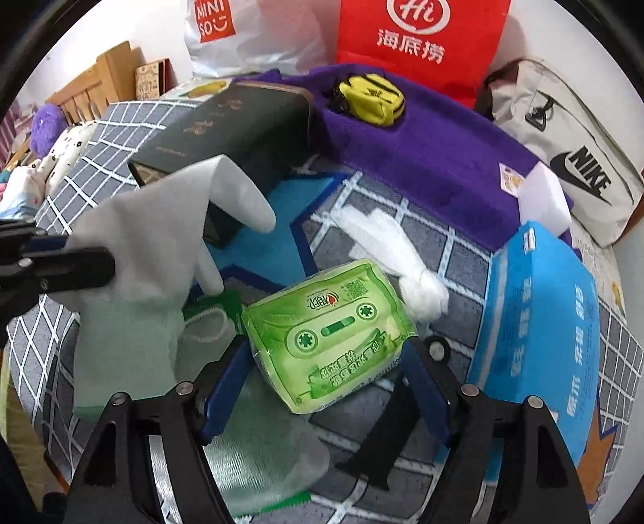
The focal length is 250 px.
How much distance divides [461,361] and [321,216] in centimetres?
13.4

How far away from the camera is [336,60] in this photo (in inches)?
11.58

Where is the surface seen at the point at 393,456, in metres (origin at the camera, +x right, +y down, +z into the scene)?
(0.035, 0.096, 0.102)

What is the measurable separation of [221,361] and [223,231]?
0.082 meters

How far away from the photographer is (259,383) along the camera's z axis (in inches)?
4.48

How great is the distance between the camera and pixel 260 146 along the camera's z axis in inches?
5.13

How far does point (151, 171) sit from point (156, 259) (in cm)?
5.7

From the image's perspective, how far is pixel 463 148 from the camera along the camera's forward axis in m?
0.234

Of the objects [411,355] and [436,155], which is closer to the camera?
[411,355]

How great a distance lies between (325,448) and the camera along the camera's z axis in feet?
0.336

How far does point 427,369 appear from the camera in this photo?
83 mm

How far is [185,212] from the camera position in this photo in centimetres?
9.4

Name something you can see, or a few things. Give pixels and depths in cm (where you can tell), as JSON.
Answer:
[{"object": "yellow pouch", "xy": [370, 97], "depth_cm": 20.3}, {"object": "green tissue pack", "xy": [330, 335], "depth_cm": 10.8}, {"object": "purple towel", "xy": [427, 153], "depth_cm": 21.3}, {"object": "white block", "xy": [543, 194]}, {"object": "blue tissue box", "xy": [539, 323]}]

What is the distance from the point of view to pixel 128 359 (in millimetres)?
80

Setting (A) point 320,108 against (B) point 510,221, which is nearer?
(B) point 510,221

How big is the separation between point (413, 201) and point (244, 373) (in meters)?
0.166

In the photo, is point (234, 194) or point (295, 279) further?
point (295, 279)

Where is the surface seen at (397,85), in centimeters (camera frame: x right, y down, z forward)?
(9.9, -26.5, 26.4)
